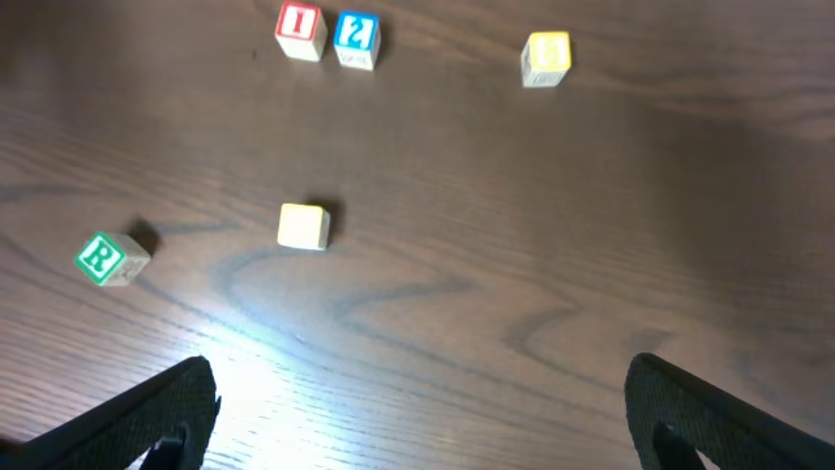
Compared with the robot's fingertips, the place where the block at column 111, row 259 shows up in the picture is higher.
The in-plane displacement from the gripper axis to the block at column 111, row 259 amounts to 8.8 inches to the left and 2.9 inches down.
